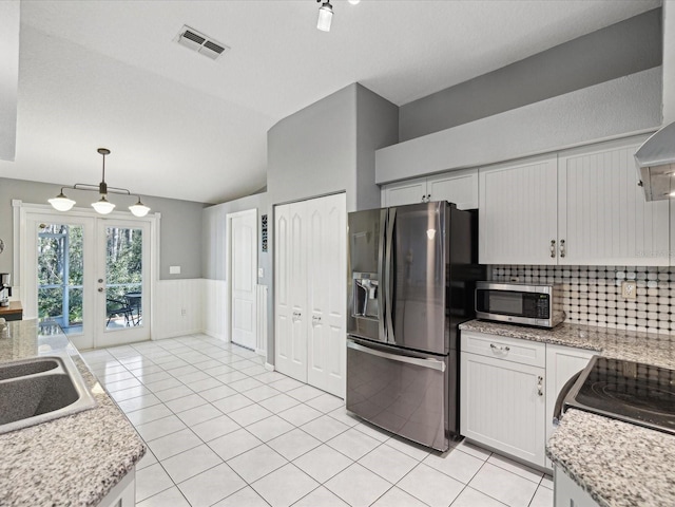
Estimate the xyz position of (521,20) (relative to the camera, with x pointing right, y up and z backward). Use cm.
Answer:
(127, 161, -233)

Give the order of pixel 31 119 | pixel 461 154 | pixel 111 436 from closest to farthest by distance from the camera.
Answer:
pixel 111 436, pixel 461 154, pixel 31 119

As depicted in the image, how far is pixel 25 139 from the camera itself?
12.3 ft

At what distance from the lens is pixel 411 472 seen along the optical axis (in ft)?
7.15

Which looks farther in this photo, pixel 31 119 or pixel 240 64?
pixel 31 119

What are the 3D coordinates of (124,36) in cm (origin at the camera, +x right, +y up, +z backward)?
(-159, 162, -252)

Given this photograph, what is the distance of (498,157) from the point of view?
2.49m

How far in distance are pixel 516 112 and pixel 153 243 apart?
5.63 meters

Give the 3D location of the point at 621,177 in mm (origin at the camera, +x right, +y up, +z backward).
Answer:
(1763, 468, -2090)

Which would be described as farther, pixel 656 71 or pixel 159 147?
pixel 159 147

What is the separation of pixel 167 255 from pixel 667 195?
631 centimetres

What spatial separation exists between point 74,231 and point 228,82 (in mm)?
3693

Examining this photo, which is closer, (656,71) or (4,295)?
(656,71)

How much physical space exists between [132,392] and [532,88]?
4.73m

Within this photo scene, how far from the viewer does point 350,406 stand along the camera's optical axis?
114 inches

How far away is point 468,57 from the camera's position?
9.06 ft

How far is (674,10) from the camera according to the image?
1.16 meters

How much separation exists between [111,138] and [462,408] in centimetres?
456

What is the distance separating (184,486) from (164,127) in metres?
3.55

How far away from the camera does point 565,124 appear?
2.21m

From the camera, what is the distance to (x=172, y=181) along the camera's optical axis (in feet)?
17.2

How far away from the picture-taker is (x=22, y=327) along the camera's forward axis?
2408mm

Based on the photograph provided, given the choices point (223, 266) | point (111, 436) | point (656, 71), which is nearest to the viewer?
point (111, 436)
